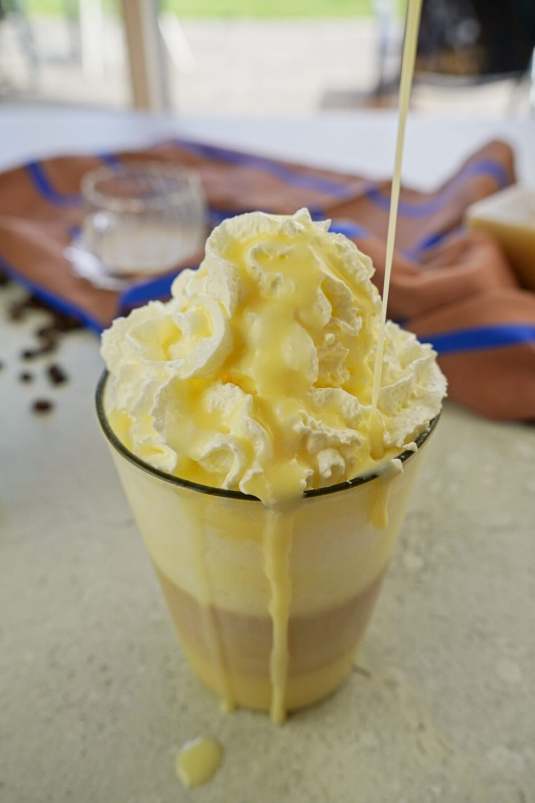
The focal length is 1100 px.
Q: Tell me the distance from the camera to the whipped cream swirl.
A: Somewhere near 0.28 m.
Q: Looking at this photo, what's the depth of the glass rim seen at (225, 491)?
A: It's about 0.27 m away.
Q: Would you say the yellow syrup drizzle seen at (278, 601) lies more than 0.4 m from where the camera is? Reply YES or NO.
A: NO.
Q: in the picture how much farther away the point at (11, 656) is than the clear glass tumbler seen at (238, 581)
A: It's 0.06 m deeper.
